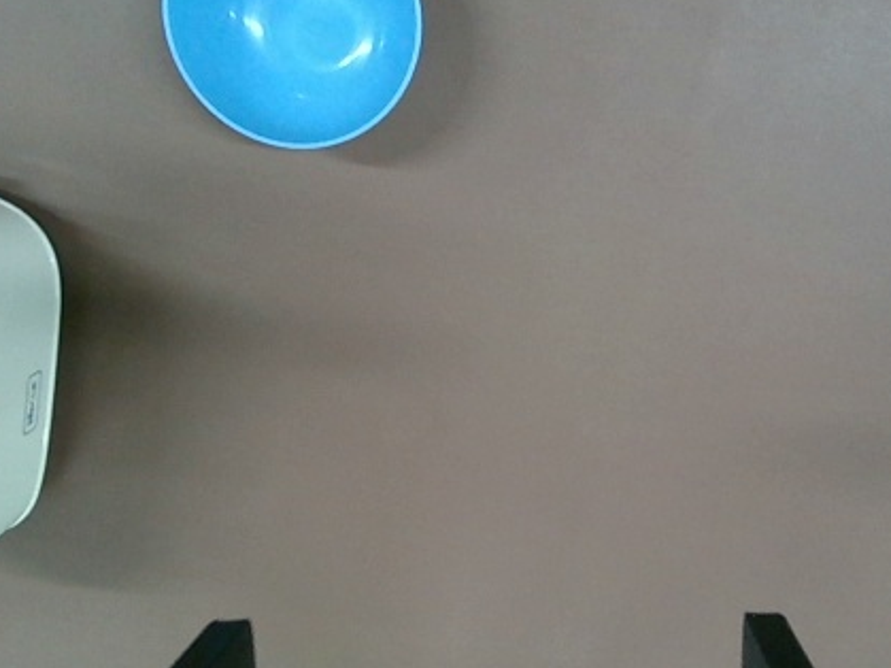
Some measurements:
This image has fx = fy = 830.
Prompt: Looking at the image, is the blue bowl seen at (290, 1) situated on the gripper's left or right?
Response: left

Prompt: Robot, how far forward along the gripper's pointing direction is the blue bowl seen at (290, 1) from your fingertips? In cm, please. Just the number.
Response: 32.3

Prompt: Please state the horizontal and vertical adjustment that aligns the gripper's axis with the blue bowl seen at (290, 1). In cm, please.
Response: left by 14.1; up by 21.6

